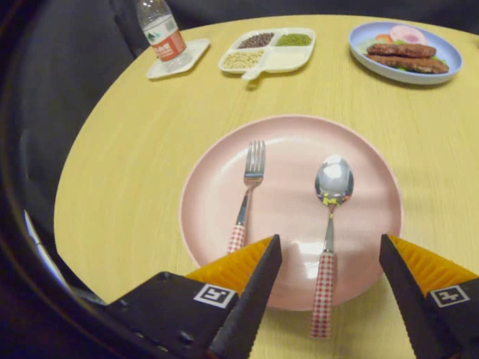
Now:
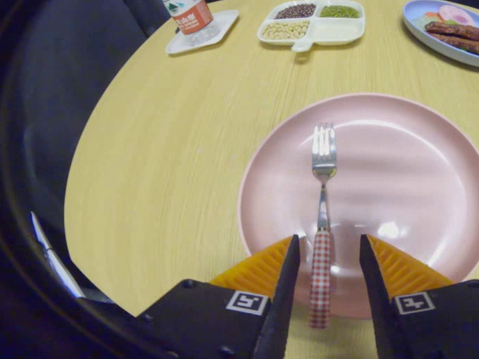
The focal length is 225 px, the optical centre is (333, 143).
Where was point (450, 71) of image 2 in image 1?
[387, 90]
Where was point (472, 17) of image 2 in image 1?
[424, 34]
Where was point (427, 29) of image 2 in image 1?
[368, 52]
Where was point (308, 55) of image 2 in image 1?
[258, 82]
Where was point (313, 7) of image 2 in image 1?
[271, 36]
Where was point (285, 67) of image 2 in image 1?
[238, 93]
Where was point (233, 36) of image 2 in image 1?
[202, 64]
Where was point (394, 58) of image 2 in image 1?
[333, 82]
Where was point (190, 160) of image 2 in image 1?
[157, 170]
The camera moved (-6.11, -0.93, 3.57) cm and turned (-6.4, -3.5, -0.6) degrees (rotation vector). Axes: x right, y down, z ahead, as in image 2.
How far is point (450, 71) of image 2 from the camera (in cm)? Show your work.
Match in image 1: (387, 90)
Lens distortion: too large to triangulate
Estimated depth ≈ 26.3 cm
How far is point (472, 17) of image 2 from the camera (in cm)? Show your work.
Match in image 1: (424, 34)
Lens distortion: too large to triangulate
Estimated depth ≈ 30.9 cm
